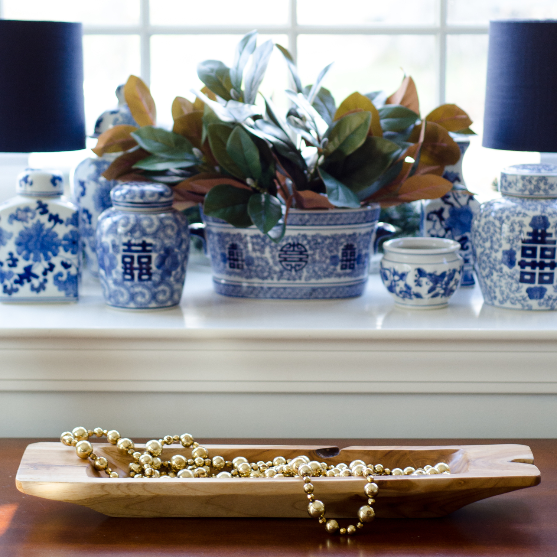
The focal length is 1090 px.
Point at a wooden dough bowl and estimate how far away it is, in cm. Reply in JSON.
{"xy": [280, 493], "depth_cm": 122.8}
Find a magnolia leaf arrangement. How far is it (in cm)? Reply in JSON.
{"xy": [286, 147], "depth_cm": 156.6}
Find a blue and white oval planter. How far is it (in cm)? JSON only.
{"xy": [296, 256], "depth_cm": 161.2}
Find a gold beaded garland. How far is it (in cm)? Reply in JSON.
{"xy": [241, 468], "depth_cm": 128.6}
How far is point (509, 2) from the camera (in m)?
1.918
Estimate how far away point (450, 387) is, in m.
1.504
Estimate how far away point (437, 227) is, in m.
1.720
